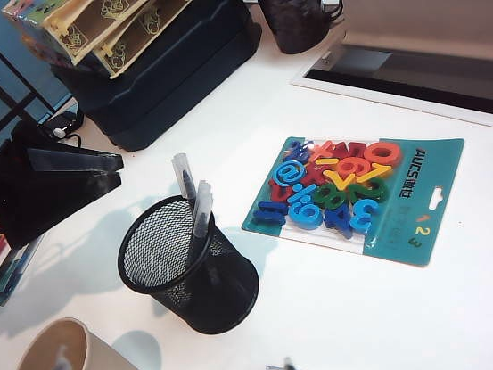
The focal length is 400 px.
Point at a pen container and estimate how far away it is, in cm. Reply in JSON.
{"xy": [202, 280], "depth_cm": 30.8}
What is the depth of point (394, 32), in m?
0.48
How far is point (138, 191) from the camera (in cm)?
55.3
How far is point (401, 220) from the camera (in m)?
0.34
